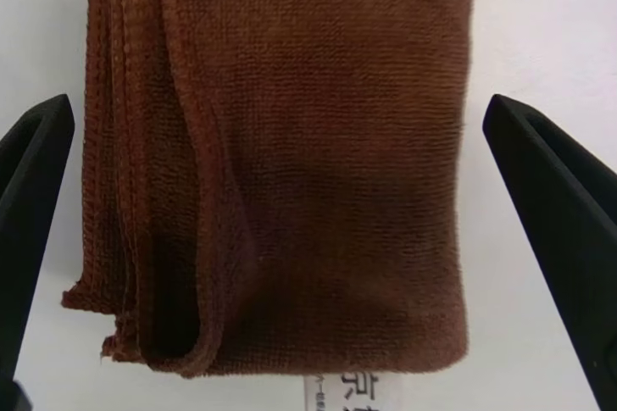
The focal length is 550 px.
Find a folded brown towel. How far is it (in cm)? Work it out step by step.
Position in the image: (288, 104)
Endpoints: (86, 95), (463, 104)
Size in the image = sqrt((463 - 86)^2 + (104 - 95)^2) = 377 px
Physical size ≈ 9.0 cm
Distance = focal length * physical size / size in the image = 550 * 9.0 / 377 = 13.1 cm
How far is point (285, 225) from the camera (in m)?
0.13
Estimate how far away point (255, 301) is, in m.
0.14
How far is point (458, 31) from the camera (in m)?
0.13
